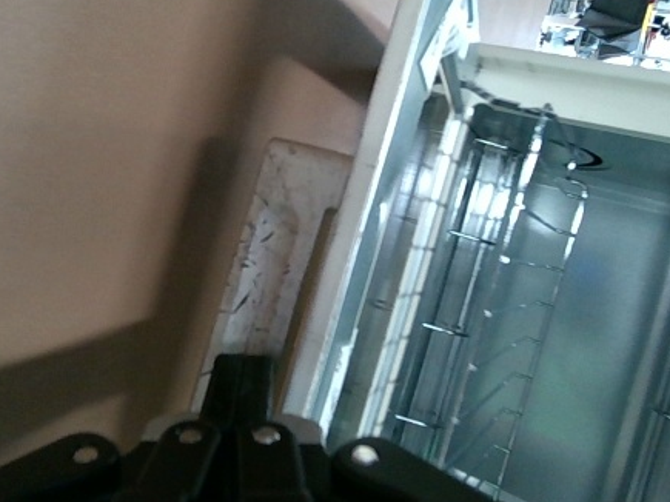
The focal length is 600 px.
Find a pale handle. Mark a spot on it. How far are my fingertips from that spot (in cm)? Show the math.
Where the fingertips would meet: at (251, 379), depth ≈ 15.5 cm
Pale handle: at (259, 268), depth ≈ 16.1 cm
Ahead = object depth - fingertip depth = 16.1 - 15.5 = 0.6 cm
Right of the fingertips ≈ 0.2 cm
Down from the fingertips ≈ -2.8 cm
Total distance = √(ahead² + right² + down²) = √(0.6² + 0.2² + (-2.8)²) = 2.9 cm
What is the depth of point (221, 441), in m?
0.113
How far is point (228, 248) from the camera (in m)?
0.218
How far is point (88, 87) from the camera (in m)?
0.145
